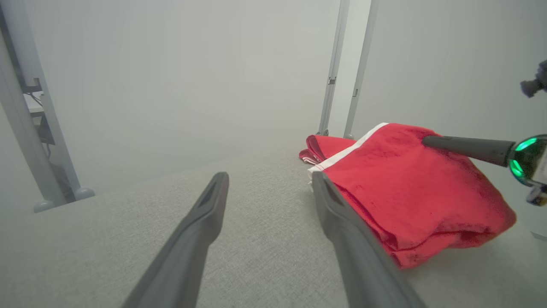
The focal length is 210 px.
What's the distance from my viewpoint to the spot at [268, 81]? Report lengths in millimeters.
about 767 millimeters
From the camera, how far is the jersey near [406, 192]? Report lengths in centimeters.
about 22.1 centimeters
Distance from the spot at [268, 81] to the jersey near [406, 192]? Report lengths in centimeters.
about 65.8 centimeters
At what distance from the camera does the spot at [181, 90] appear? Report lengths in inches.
about 22.7 inches
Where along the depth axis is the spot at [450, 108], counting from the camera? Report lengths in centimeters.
about 69.6 centimeters
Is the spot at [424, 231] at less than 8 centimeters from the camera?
no
